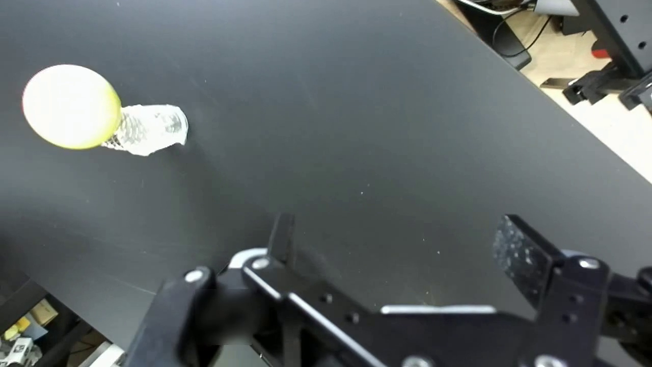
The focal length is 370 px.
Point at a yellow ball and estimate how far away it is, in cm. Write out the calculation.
Position in the image: (71, 101)
Edge pixels: (71, 65), (71, 148)
Apparent size = 148 - 65 = 83 px
True size ≈ 7.2 cm
Distance = focal length · true size / apparent size = 370 · 7.2 / 83 = 32.1 cm
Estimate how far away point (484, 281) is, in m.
0.467
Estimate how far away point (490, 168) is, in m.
0.424
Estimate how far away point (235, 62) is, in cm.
44.7
